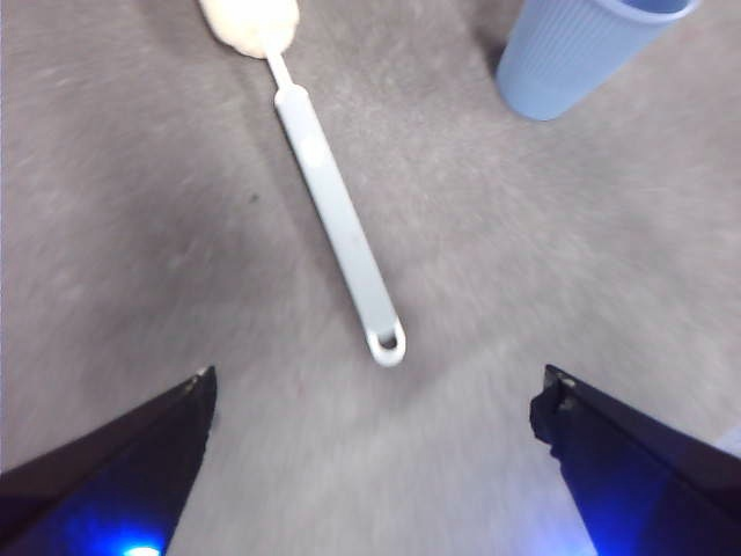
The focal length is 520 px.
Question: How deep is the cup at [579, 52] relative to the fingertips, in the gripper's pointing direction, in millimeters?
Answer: approx. 205 mm

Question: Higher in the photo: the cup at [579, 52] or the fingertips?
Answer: the cup at [579, 52]

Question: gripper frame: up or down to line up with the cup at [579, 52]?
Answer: up

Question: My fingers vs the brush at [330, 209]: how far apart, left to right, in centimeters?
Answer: left by 2.7 cm

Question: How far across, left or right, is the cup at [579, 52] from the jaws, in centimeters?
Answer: right by 11.1 cm

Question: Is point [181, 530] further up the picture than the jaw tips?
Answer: no

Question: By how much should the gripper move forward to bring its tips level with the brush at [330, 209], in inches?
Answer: approx. 6.9 in

